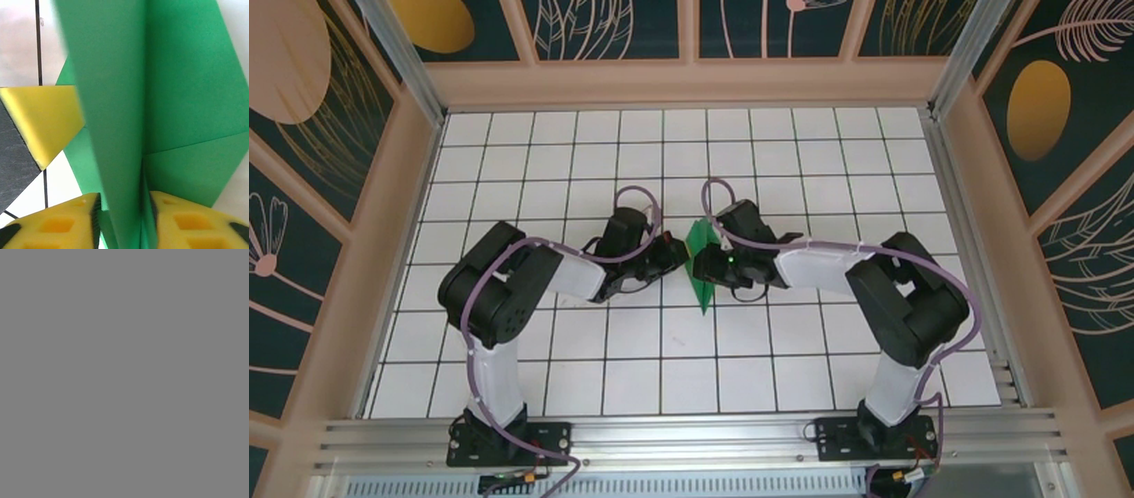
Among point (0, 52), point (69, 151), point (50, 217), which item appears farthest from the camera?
point (0, 52)

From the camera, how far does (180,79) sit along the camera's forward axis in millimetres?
83

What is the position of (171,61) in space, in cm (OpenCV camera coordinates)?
(1.9, -2.6, 8.4)

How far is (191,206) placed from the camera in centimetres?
7.3

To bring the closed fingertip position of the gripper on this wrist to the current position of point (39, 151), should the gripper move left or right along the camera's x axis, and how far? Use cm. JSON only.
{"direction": "left", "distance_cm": 3.1}

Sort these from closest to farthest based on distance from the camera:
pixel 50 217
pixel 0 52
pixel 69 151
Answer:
pixel 50 217 < pixel 69 151 < pixel 0 52

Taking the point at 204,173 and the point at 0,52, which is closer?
the point at 204,173

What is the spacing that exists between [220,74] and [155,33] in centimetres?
3.1

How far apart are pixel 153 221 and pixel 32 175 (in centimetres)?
4.9

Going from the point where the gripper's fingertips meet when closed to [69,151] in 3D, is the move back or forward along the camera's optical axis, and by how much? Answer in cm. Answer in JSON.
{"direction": "forward", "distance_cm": 3.7}

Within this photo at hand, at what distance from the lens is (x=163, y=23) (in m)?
0.08

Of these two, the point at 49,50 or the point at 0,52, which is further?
the point at 0,52

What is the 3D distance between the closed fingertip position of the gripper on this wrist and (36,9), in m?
0.13

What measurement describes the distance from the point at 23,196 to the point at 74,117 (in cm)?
12.0

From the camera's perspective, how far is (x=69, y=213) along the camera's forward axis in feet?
0.23

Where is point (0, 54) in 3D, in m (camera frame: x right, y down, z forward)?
(-0.099, -0.056, 0.160)

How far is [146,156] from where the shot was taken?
3.69 inches

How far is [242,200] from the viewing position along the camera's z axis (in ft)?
0.27

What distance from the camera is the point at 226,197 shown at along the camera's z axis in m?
0.09

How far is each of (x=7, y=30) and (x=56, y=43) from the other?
0.06 m

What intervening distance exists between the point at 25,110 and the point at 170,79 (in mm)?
58

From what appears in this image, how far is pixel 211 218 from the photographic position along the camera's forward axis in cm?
6.6

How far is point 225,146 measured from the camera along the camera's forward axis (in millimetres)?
79

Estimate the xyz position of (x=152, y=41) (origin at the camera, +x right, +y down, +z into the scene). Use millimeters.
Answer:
(12, -35, 86)

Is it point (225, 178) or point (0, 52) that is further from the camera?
point (0, 52)

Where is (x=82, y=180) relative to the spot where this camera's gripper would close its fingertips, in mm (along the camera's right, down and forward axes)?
(-26, 0, 34)

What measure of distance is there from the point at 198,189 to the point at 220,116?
31mm
